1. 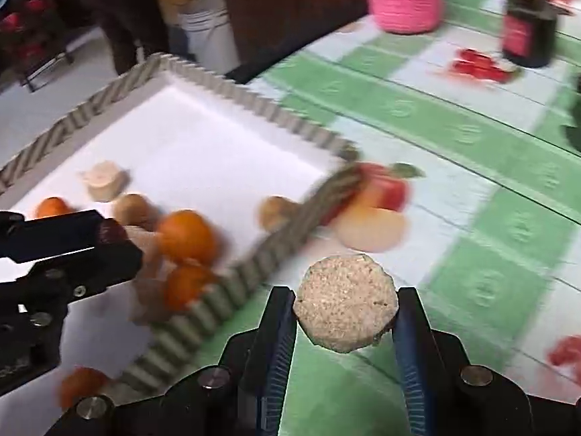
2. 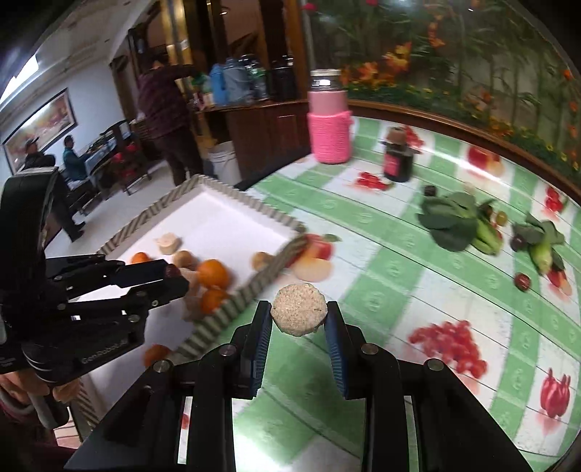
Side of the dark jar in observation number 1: right.
